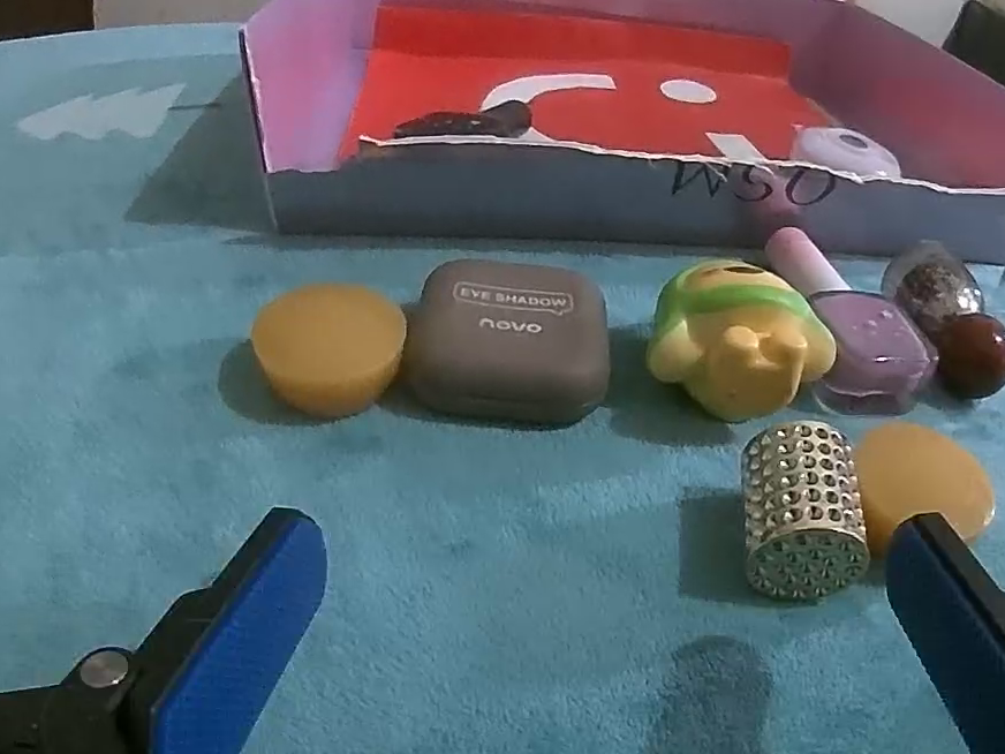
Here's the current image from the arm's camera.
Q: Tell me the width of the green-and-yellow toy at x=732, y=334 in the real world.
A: ~41 mm
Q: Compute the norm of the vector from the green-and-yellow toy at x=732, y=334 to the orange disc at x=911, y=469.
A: ~52 mm
